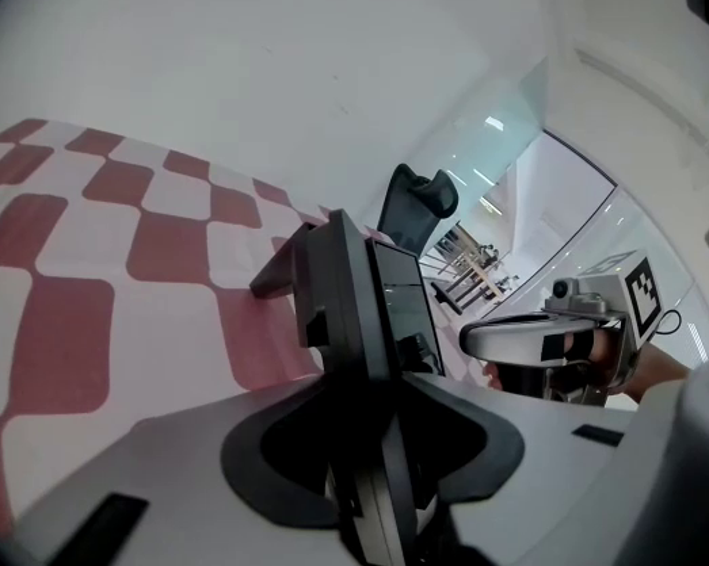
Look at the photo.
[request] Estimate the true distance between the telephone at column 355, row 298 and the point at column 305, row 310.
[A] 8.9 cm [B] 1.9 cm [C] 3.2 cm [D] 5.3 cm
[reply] C
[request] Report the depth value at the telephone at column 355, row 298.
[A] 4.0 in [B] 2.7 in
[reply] A
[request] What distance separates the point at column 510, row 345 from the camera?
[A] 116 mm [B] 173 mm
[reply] A
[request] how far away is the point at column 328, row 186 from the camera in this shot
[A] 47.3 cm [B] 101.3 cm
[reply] B
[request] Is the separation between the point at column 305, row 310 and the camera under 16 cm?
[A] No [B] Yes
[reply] B
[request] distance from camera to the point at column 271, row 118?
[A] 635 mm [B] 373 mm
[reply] A
